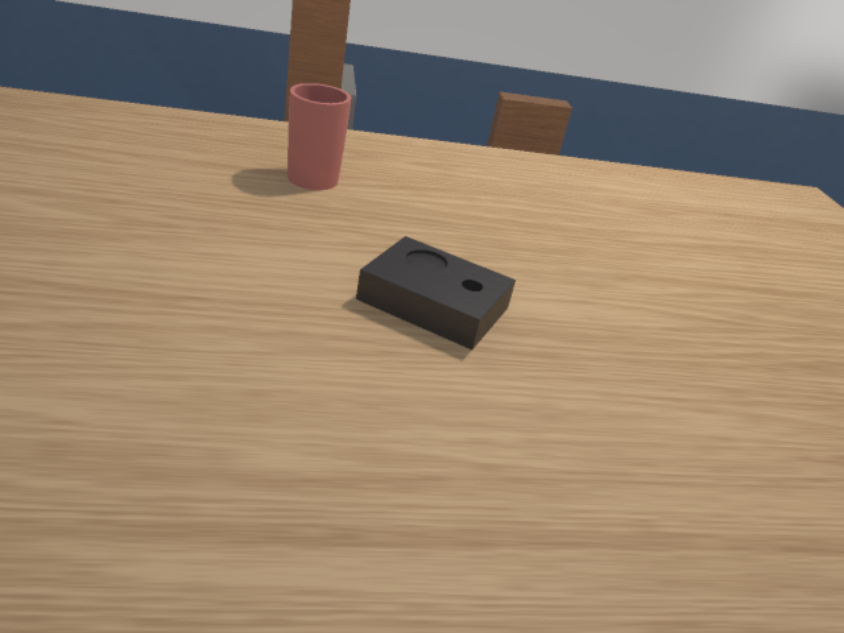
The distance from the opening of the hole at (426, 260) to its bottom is 0.4 cm.
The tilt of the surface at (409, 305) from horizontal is 90 deg.
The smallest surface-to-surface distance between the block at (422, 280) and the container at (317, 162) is 18.7 cm.
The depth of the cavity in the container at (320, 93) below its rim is 10.9 cm.
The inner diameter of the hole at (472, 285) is 2.2 cm.
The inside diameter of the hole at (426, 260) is 4.4 cm.
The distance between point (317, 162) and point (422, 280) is 27.6 cm.
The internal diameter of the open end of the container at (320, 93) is 6.5 cm.
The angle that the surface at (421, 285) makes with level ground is 0 deg.
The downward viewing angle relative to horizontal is 33 deg.
